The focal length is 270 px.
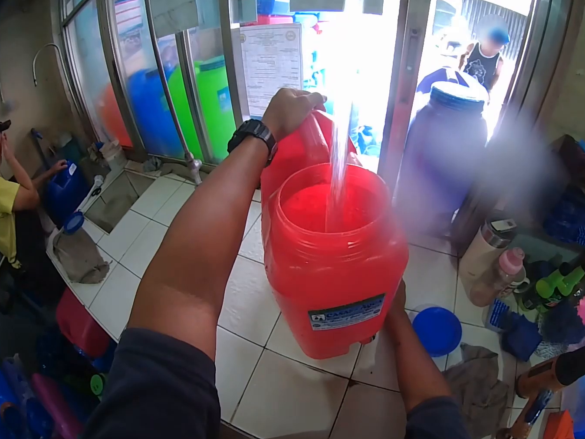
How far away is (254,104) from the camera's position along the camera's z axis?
0.717 m

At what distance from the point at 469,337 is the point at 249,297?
0.549 m

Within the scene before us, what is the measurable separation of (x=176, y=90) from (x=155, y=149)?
287 millimetres

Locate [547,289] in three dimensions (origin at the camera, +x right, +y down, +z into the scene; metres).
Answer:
(0.615, 0.173, 0.410)

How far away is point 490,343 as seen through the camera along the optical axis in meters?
0.450

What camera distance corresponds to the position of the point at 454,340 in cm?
46.3

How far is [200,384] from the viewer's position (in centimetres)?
14.8

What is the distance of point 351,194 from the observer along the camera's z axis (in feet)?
0.867

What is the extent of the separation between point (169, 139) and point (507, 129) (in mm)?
1162

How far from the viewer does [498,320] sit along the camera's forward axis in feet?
1.577

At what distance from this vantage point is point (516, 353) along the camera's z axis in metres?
0.411

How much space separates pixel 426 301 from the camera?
1.872ft

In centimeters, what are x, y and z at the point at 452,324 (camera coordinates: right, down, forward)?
(33.9, 23.2, 47.1)

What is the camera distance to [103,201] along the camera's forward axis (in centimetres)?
111.2

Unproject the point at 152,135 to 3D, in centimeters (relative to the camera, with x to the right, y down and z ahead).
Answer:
(-64.1, -36.7, 103.3)

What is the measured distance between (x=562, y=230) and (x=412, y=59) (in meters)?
0.472

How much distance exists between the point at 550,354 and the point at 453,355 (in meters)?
0.314
